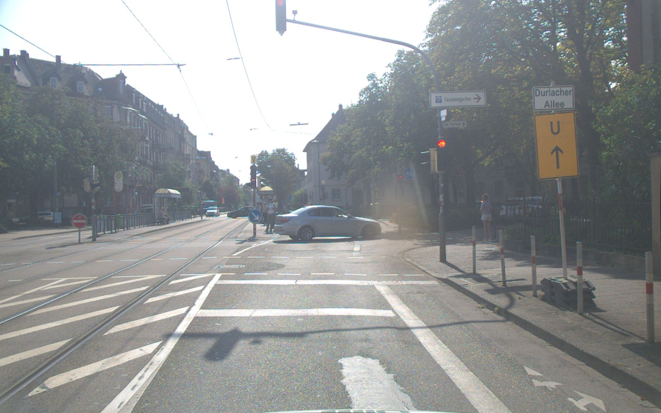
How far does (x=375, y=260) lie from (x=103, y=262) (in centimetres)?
798

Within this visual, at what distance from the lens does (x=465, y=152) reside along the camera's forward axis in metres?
34.5

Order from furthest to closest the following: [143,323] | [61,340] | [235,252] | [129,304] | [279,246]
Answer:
[279,246], [235,252], [129,304], [143,323], [61,340]

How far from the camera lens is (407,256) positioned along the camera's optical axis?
16582 mm

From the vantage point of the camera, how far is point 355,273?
1262 cm

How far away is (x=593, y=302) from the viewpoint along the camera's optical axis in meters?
7.69

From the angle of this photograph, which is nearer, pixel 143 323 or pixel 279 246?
pixel 143 323

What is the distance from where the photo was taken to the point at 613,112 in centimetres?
1086

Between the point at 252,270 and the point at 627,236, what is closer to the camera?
the point at 627,236

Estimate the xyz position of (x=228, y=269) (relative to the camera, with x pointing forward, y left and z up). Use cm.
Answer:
(1346, 261, -153)

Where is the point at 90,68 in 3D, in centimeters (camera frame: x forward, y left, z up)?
(1693, 749, 392)

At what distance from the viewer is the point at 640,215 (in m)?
10.8

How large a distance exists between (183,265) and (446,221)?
772 inches

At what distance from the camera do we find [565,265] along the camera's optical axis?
12.1 m

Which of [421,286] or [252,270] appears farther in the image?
[252,270]

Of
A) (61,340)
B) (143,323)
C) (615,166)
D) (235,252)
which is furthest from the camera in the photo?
(235,252)

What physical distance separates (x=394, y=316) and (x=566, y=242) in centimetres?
703

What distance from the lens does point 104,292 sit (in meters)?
10.0

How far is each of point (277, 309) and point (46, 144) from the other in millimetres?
42245

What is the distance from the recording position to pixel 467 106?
14532mm

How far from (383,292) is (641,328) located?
4535mm

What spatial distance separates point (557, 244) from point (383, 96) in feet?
76.2

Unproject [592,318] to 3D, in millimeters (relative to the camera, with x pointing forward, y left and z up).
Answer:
(6922, -3194, -1372)
